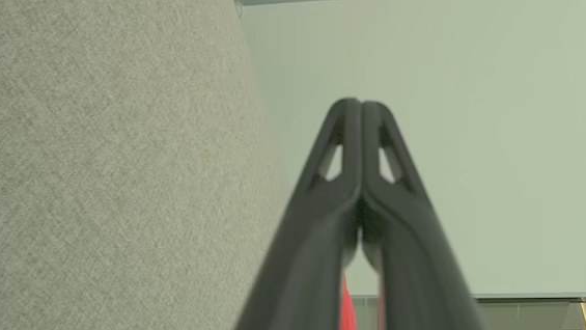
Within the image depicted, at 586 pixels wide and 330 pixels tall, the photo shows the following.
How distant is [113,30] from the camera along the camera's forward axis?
24.3 cm

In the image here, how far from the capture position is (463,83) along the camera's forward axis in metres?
0.84

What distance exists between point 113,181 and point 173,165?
2.15 inches

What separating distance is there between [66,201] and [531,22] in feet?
2.39

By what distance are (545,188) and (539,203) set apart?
0.05m

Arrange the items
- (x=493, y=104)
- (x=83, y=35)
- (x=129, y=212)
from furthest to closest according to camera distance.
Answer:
(x=493, y=104)
(x=129, y=212)
(x=83, y=35)

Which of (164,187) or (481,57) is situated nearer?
(164,187)

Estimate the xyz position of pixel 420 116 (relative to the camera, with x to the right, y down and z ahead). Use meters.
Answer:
(0.235, -0.089, 0.911)

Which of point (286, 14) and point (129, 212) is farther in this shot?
point (286, 14)

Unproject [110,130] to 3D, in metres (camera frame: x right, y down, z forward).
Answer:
(-0.084, -0.017, 0.243)

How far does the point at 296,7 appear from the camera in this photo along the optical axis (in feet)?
2.54

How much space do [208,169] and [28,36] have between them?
16.5cm

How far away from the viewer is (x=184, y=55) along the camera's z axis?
0.31 metres

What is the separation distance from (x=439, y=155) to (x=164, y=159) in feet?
2.56

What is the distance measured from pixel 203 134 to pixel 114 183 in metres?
0.10

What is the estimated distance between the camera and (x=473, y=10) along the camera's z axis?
2.404 feet

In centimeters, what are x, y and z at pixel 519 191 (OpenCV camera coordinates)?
(47.3, 5.6, 103.8)

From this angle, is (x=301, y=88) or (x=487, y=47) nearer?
(x=487, y=47)

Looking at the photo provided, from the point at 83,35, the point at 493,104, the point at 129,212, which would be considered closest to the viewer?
the point at 83,35

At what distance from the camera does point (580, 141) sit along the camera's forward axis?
35.82 inches

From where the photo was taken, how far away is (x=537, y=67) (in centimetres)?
79.7

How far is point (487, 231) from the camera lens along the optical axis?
1157 mm

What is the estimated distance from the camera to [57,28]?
20.8cm
